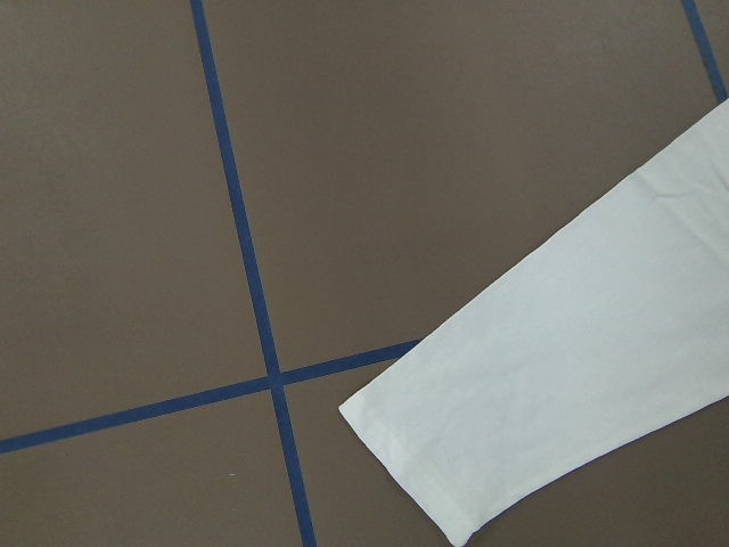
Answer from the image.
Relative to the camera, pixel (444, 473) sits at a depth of 15.4 in.
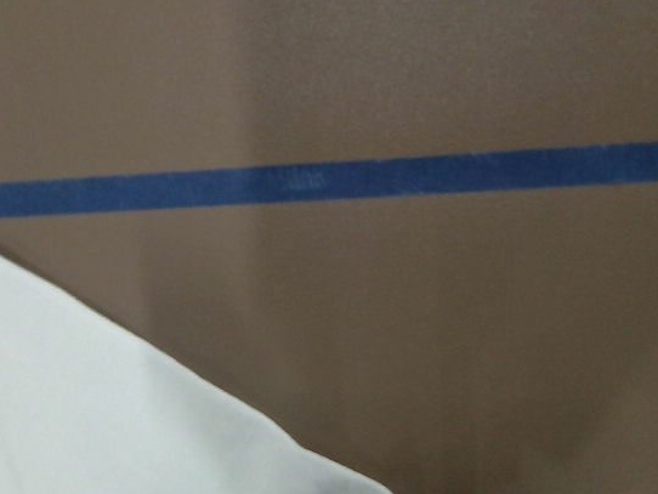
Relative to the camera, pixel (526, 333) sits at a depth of 5.8 in.
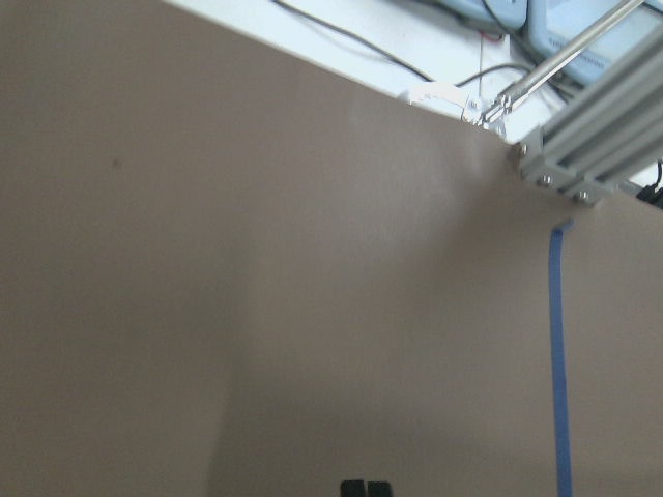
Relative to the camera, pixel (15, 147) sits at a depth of 9.1 in.
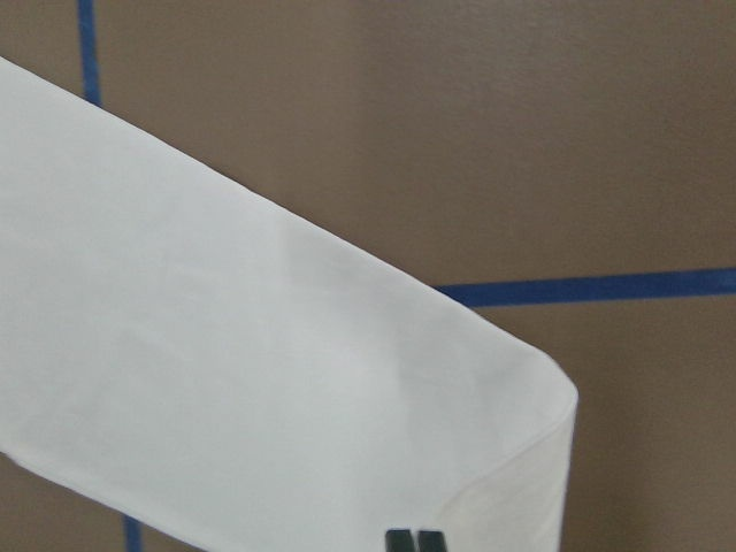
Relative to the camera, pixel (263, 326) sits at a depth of 9.5 in.
